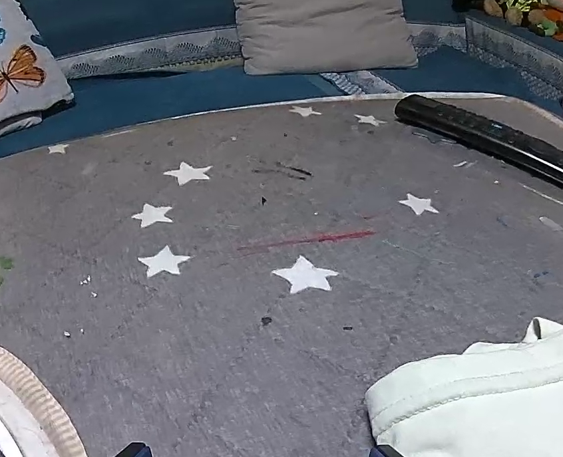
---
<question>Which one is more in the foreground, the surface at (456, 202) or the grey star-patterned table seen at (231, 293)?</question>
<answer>The grey star-patterned table seen at (231, 293).</answer>
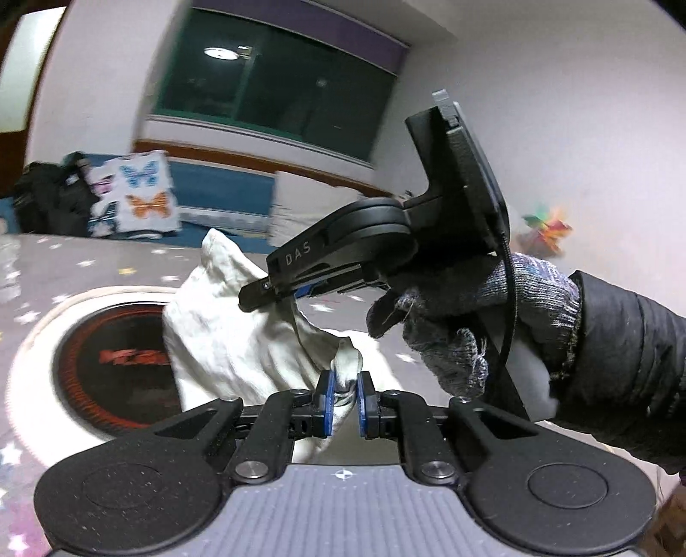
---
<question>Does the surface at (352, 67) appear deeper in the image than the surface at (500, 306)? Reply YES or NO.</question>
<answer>YES.</answer>
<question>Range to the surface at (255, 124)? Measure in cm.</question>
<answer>229.8 cm.</answer>
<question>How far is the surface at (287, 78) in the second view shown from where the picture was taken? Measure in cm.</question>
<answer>219.8 cm.</answer>
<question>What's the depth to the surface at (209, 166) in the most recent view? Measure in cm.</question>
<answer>161.1 cm.</answer>
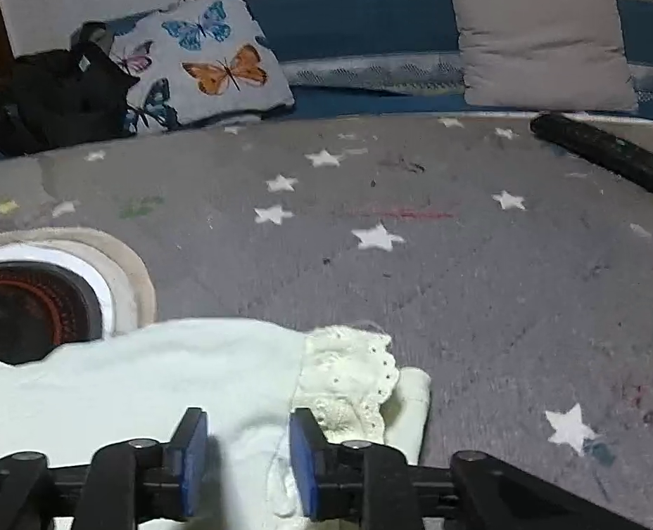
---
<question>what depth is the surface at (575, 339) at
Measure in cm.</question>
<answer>21.8 cm.</answer>
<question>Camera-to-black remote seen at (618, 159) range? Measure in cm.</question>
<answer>35.0 cm.</answer>
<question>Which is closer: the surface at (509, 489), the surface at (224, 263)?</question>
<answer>The surface at (509, 489).</answer>
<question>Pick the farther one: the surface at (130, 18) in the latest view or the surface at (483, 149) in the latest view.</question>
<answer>The surface at (130, 18) in the latest view.</answer>
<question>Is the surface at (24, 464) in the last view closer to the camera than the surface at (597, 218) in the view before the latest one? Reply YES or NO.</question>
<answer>YES.</answer>
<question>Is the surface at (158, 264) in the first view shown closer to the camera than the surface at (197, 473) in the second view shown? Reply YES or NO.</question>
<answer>NO.</answer>
